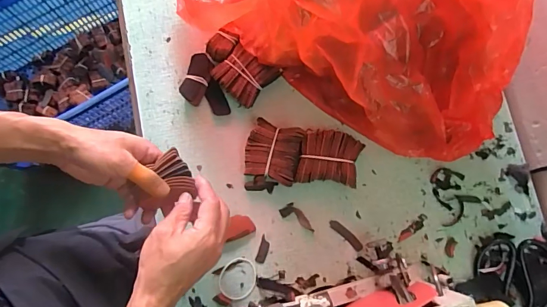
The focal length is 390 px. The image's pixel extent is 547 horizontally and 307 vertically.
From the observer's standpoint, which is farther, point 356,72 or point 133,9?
point 133,9

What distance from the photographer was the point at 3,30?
3.712 feet

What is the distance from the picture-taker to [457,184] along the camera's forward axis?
0.557 meters

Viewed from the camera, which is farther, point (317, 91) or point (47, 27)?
point (47, 27)

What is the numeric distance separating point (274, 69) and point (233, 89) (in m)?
0.064

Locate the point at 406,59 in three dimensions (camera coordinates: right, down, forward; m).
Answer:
(0.168, -0.119, 0.489)

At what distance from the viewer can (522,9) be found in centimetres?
40.9

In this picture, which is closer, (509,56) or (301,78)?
(509,56)

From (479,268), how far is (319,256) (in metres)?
0.219

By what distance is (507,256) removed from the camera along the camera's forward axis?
54.0 centimetres

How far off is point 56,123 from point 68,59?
1002 mm

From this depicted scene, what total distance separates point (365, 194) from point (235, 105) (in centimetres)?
22.5

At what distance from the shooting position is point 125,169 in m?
0.422

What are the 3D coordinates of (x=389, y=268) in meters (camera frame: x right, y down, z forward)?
(0.149, 0.147, 0.496)

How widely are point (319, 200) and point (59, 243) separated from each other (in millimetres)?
338

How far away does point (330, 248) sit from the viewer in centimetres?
53.6

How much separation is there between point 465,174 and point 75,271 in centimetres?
53.7

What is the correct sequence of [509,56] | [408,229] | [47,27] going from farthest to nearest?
[47,27] → [408,229] → [509,56]

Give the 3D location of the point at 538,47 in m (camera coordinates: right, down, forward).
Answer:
(0.355, -0.142, 0.519)

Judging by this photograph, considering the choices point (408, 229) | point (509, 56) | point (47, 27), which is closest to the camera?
point (509, 56)

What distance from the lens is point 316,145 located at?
53.0cm

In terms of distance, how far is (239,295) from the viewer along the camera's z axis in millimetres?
516

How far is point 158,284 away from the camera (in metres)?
0.379
